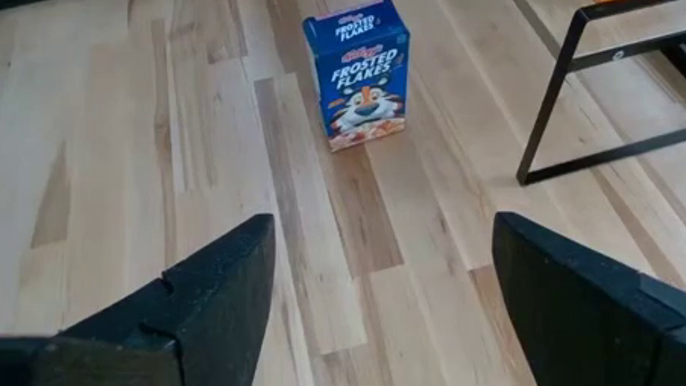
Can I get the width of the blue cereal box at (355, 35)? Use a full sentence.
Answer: Width-wise, the blue cereal box at (355, 35) comes in at 7.4 centimeters.
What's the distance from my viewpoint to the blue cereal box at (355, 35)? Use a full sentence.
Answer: The depth at the blue cereal box at (355, 35) is 36.0 centimeters.
